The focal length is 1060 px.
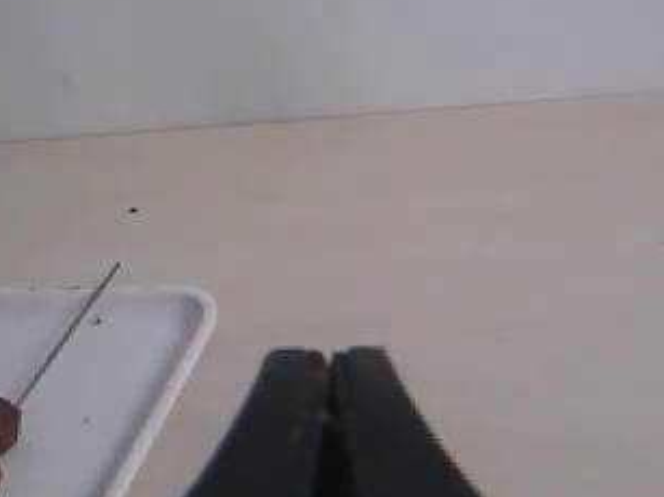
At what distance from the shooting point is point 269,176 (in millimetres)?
676

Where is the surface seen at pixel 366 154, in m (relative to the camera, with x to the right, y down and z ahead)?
(0.022, -0.060, 0.676)

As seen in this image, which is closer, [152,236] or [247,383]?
[247,383]

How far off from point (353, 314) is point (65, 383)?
5.53 inches

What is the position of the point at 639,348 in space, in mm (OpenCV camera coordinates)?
(130, 42, 462)

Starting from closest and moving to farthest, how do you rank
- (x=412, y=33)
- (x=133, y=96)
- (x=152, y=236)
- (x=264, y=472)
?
1. (x=264, y=472)
2. (x=152, y=236)
3. (x=412, y=33)
4. (x=133, y=96)

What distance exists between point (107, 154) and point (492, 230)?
1.011 ft

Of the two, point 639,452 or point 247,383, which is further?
point 247,383

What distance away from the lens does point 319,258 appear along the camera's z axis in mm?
575

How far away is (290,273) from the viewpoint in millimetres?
567

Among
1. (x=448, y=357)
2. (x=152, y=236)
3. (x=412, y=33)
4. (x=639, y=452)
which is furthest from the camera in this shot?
(x=412, y=33)

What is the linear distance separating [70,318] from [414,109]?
0.280m

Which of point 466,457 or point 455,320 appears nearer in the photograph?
point 466,457

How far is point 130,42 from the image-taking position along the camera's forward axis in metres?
0.731

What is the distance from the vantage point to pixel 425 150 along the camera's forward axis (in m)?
0.667

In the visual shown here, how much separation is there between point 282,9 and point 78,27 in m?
0.149

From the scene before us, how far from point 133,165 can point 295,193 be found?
140mm

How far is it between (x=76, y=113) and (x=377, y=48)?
0.235 meters

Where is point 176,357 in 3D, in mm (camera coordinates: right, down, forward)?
(-74, 52, 518)

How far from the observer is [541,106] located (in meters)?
0.693

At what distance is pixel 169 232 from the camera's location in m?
0.633

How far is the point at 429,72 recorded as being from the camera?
70.2cm

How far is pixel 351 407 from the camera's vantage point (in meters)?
0.101
